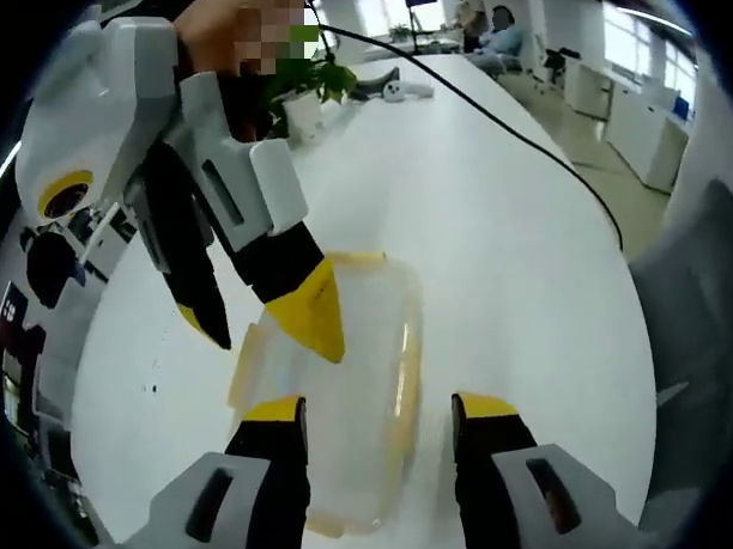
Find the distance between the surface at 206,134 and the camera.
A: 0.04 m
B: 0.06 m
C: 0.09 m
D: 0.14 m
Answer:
B
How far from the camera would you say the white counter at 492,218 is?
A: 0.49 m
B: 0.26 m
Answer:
B
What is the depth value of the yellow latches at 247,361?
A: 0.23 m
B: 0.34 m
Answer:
A
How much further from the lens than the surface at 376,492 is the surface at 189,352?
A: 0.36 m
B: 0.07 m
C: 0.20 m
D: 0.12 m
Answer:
D
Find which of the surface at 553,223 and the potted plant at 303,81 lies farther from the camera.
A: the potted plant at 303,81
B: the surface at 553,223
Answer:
A
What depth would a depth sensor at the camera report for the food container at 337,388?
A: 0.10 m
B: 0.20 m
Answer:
B
